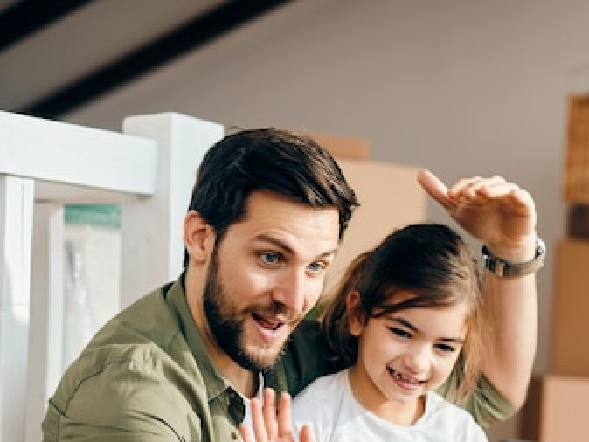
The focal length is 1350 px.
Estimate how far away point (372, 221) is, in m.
3.520
